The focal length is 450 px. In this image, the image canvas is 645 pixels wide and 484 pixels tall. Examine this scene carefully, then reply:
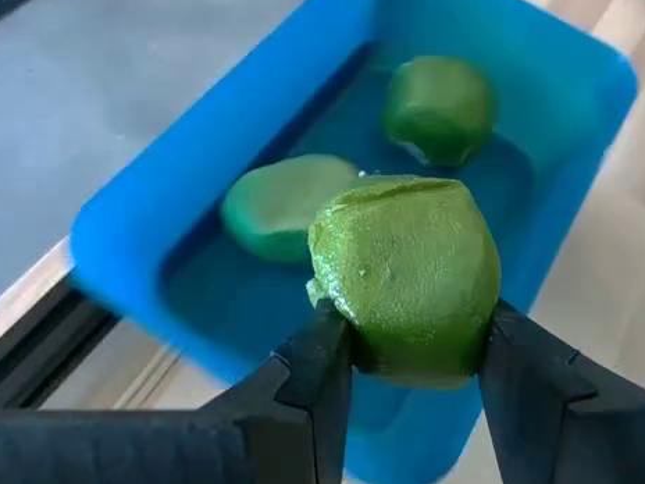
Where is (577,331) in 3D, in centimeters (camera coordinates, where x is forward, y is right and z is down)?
(19.0, 11.4, 4.0)

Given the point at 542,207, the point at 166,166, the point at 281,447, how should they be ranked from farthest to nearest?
1. the point at 542,207
2. the point at 166,166
3. the point at 281,447

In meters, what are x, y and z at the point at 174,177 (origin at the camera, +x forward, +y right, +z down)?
(0.163, -0.051, -0.022)

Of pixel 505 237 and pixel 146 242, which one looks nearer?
pixel 146 242

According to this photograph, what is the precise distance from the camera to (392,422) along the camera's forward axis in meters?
0.176

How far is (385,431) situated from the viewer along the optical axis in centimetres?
17.3

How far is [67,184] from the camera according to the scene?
116.5 centimetres

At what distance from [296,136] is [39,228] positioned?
1.099 metres

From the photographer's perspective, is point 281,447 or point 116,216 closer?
point 281,447

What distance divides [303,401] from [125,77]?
1.428 metres

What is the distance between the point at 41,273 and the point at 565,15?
1.029 feet

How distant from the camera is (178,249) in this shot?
0.189 meters

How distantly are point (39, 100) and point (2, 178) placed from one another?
23.9cm

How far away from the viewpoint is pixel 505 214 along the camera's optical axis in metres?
0.209

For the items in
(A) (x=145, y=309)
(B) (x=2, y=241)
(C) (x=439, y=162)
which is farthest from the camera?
(B) (x=2, y=241)

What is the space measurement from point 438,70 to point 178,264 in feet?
0.449

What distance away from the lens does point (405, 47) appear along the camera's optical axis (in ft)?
0.746

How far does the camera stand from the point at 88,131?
48.28 inches

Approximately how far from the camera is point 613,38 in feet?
0.846

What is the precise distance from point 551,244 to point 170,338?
0.126 metres

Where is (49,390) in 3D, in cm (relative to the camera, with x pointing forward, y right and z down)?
(18.0, -10.2, 5.6)

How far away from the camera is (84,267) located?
0.434 feet

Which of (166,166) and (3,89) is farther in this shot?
(3,89)
